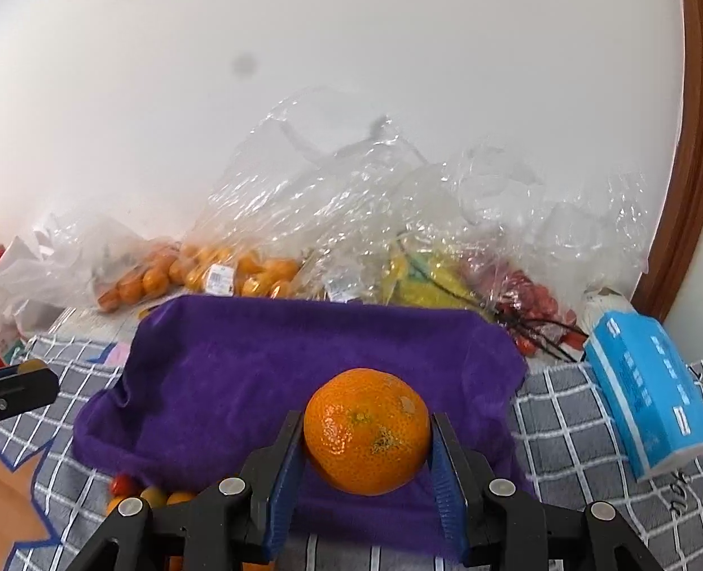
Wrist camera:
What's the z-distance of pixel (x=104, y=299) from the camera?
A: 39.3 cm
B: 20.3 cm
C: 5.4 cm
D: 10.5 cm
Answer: A
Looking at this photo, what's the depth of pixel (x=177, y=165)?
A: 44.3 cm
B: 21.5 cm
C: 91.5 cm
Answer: A
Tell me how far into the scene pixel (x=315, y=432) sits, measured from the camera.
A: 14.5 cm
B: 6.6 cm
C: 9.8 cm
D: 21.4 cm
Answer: C
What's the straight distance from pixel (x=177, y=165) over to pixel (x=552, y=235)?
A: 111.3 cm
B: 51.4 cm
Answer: B
